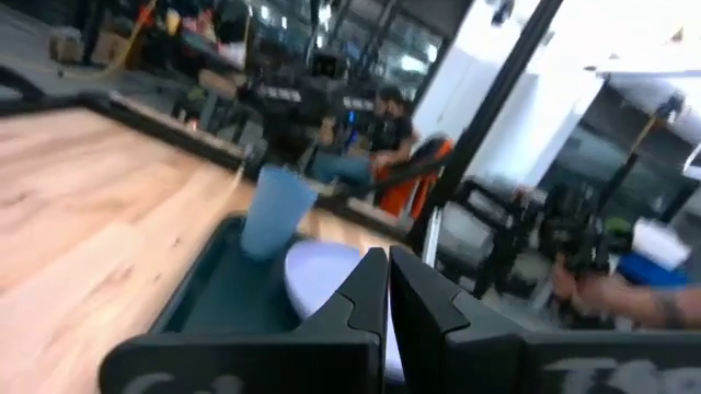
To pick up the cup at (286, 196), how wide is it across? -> Somewhere near 6.6 cm.
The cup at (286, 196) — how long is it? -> It measures roughly 12.6 cm.
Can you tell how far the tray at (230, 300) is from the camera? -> About 37.7 cm from the camera.
